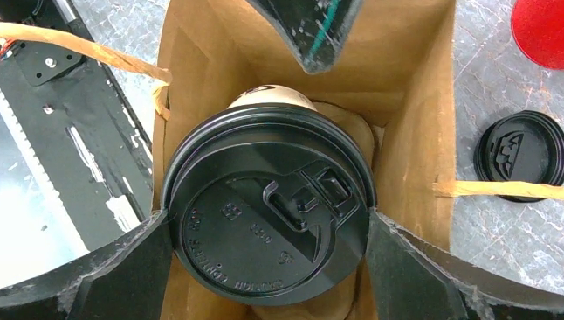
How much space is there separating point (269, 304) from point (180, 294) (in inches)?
1.94

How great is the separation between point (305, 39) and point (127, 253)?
0.303ft

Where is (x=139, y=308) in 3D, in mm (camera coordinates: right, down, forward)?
(-41, 42, 104)

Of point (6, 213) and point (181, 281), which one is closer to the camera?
point (181, 281)

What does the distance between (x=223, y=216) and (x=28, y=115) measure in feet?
1.291

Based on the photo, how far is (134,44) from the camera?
43.5cm

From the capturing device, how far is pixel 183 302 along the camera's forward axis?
18.3cm

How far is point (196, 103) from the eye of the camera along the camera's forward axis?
0.203m

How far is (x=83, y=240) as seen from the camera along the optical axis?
40.9cm

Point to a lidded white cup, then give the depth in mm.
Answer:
(267, 220), 144 mm

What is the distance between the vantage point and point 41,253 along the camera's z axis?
16.07 inches

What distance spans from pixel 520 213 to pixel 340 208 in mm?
362

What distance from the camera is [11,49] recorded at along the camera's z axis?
427mm

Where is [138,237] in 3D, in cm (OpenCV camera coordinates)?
(-4.3, 2.3, 11.1)

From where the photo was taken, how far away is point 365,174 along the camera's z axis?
5.59 inches

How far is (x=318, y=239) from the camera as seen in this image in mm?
146

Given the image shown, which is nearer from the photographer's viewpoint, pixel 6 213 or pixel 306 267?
pixel 306 267
